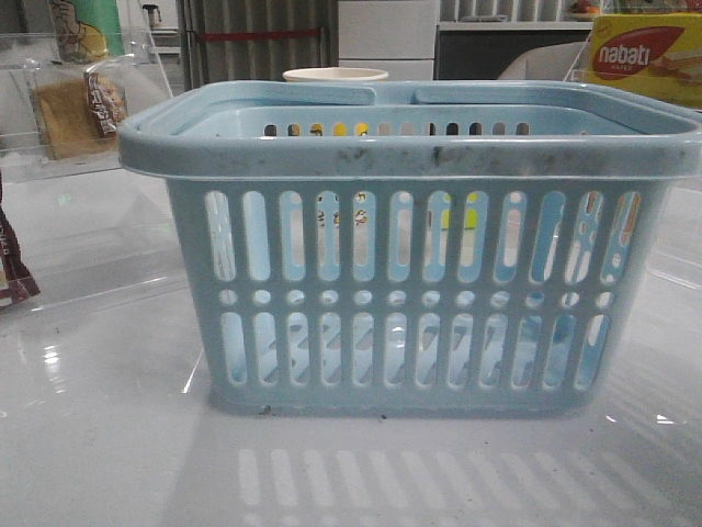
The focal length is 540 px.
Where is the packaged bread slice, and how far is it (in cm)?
(80, 100), 53.2 cm
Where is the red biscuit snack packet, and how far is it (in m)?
(18, 282), 0.465 m
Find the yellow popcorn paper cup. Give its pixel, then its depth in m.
(331, 74), 0.681 m
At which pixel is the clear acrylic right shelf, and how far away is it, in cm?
(581, 63), 65.6 cm
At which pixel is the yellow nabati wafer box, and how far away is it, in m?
(654, 54), 0.589 m
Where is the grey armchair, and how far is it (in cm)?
(561, 60), 165.3 cm
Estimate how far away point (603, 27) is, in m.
0.628
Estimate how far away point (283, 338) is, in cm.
31.6
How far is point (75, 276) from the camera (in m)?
0.534
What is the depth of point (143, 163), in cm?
25.9
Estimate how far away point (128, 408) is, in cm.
35.6
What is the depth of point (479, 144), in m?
0.243
